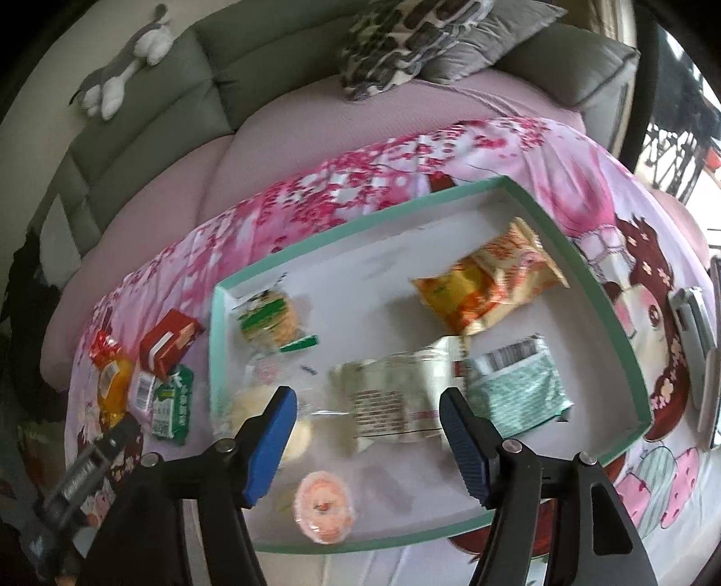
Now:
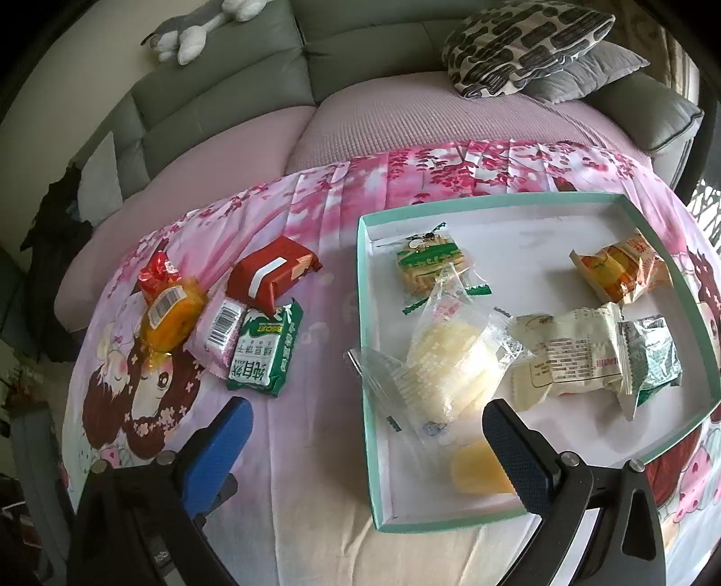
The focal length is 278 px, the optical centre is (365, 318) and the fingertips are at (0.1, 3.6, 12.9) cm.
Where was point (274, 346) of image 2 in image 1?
[171, 408]
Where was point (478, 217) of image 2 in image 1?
[322, 254]
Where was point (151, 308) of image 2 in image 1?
[100, 381]
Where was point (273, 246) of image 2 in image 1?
[164, 321]
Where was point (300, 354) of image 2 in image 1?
[194, 409]
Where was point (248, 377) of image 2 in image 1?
[161, 433]
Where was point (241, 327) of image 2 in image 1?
[154, 393]
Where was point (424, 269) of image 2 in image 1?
[257, 331]
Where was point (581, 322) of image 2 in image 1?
[392, 371]
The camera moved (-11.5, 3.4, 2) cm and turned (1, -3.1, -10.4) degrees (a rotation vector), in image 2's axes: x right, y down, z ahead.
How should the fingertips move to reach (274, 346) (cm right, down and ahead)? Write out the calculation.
Same point in image 1: (171, 408)
Lens distortion: too large to triangulate
Depth ≈ 18.6 cm
Right of the camera ≈ -6.3 cm
Down from the camera ≈ 1.9 cm
Offset = (right, down, depth) − fingertips = (-6.3, 1.9, 18.6) − (0.1, 3.6, 12.9) = (-6.4, -1.7, 5.7) cm
Between the fingers? no
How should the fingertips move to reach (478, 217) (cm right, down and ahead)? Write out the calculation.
Same point in image 1: (322, 254)
Lens distortion: too large to triangulate
Depth ≈ 21.8 cm
Right of the camera ≈ 9.9 cm
Down from the camera ≈ -8.9 cm
Offset = (right, down, depth) − fingertips = (9.9, -8.9, 21.8) − (0.1, 3.6, 12.9) = (9.8, -12.5, 8.9) cm
Between the fingers? no
